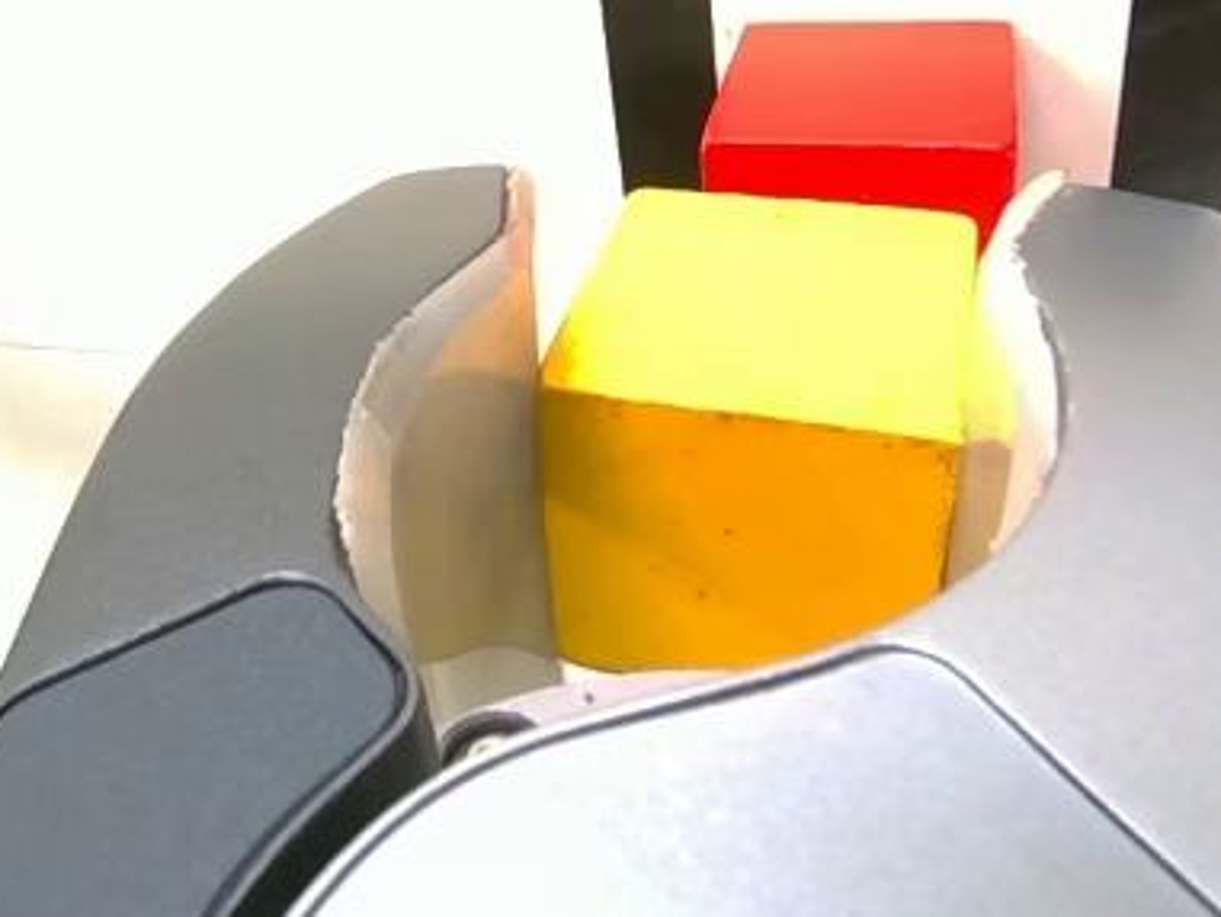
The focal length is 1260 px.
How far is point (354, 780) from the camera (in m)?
0.064
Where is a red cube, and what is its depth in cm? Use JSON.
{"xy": [834, 110], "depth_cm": 16.5}
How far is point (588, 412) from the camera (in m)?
0.113
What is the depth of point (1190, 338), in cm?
8.2
